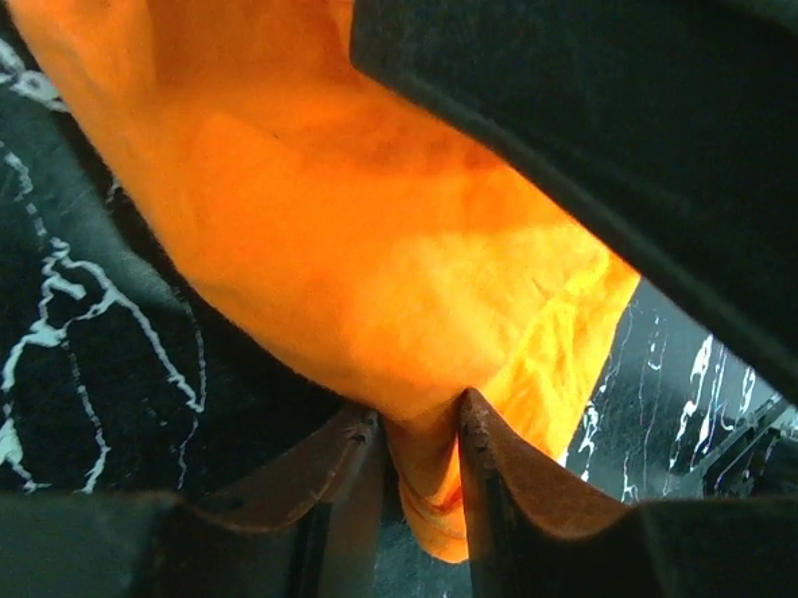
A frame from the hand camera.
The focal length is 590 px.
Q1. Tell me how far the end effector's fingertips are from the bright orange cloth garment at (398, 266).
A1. 1.7 inches

